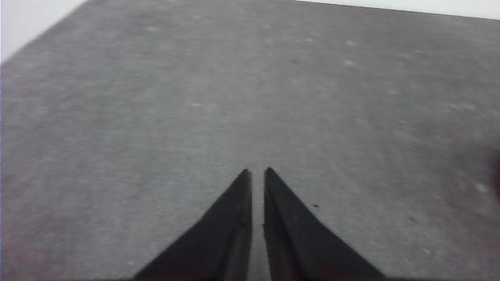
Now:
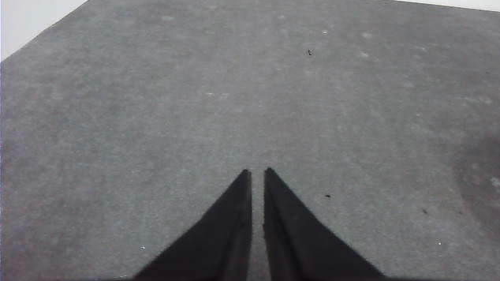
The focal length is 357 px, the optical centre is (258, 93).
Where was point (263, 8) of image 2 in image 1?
[248, 17]
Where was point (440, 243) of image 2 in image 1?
[428, 251]
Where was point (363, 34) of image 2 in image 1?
[347, 42]
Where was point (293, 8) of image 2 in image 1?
[279, 17]
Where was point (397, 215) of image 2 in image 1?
[385, 223]
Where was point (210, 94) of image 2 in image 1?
[197, 105]
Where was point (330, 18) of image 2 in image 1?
[315, 27]
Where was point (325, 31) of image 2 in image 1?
[310, 40]
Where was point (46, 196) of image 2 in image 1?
[31, 214]
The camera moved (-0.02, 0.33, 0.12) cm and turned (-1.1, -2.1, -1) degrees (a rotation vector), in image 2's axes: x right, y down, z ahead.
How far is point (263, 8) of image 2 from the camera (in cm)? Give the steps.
Same point in image 1: (248, 17)
Lens distortion: small
Corrected for the turn = (248, 17) rotated by (1.1, 2.1, 1) degrees = (262, 10)
Parallax in y = 10 − 8 = 2 px, too small to triangulate
Estimated depth ≈ 62.3 cm
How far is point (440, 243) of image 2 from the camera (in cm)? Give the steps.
Same point in image 1: (428, 251)
Lens distortion: small
Corrected for the turn = (428, 251) rotated by (1.1, 2.1, 1) degrees = (440, 249)
Parallax in y = 249 − 243 = 6 px, too small to triangulate
Estimated depth ≈ 25.0 cm
